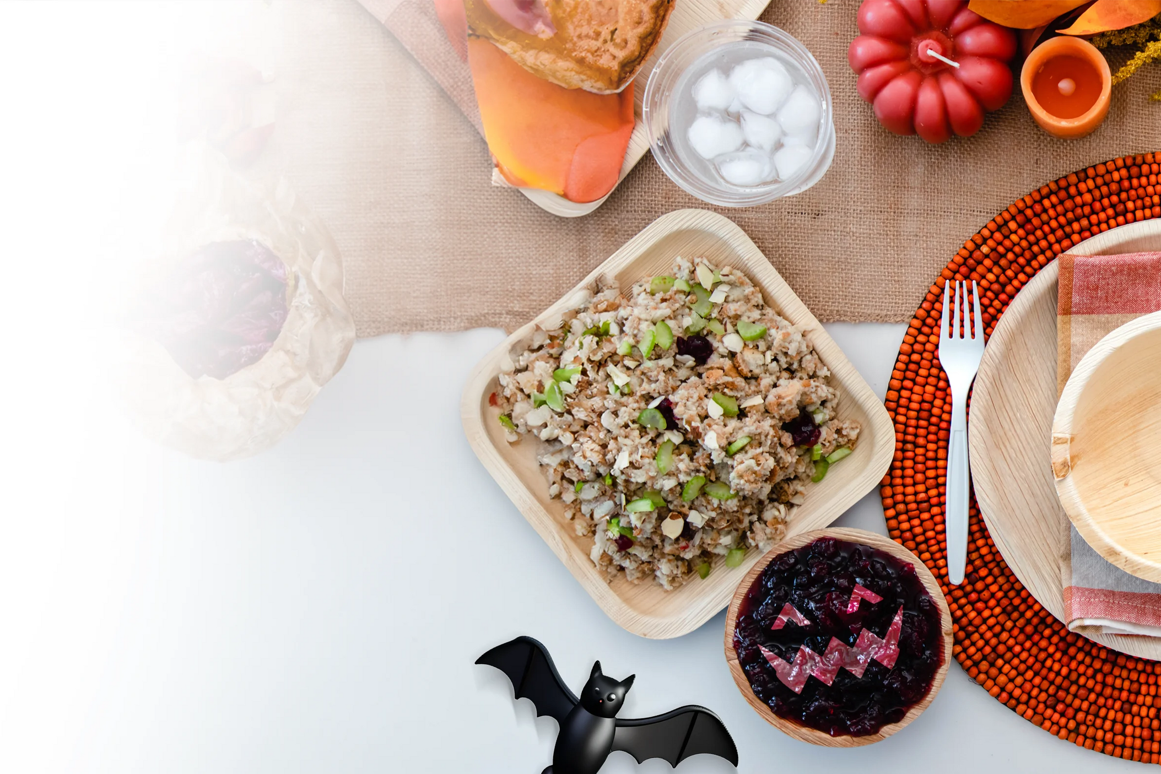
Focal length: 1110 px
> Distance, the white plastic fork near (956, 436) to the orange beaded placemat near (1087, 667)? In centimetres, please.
16.3
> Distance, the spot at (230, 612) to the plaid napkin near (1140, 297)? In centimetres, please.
60.0
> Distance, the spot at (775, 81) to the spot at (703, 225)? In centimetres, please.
9.4
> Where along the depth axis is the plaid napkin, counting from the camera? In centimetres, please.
64.3
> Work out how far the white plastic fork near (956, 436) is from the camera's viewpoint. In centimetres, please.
66.1
